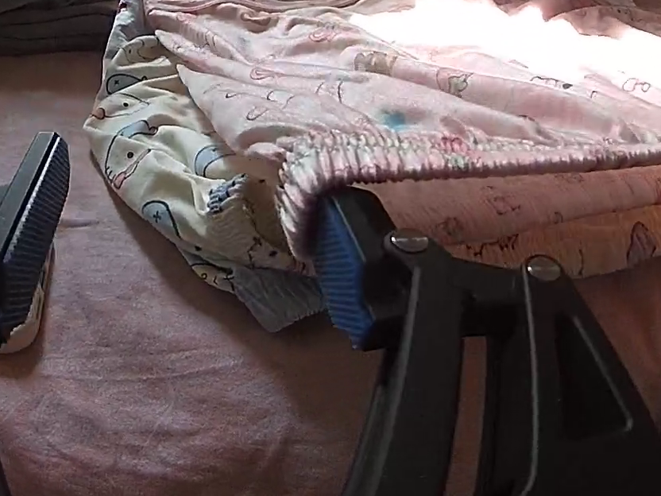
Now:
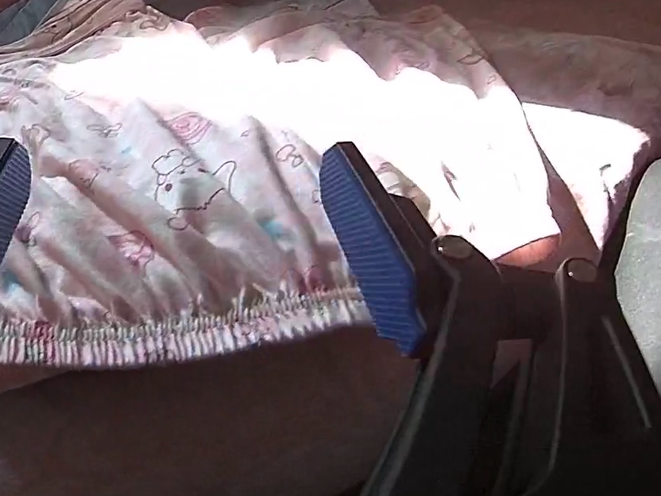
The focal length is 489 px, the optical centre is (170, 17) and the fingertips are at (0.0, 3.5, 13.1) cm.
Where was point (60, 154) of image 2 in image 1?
[394, 102]
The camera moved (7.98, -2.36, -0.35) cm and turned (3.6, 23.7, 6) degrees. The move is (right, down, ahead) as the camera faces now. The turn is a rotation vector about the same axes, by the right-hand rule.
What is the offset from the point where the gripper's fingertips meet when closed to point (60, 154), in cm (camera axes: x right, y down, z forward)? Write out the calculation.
Match in image 1: (394, 102)
Lens distortion: too large to triangulate
Depth by eye: about 22.8 cm
Right of the camera: about -5.3 cm
Down from the camera: about 6.7 cm
Offset = (right, down, depth) - fingertips = (-5.3, 6.7, 22.8) - (0.0, 3.5, 13.1) = (-5.3, 3.2, 9.7) cm
If I closed now, would that point be between the fingertips? no
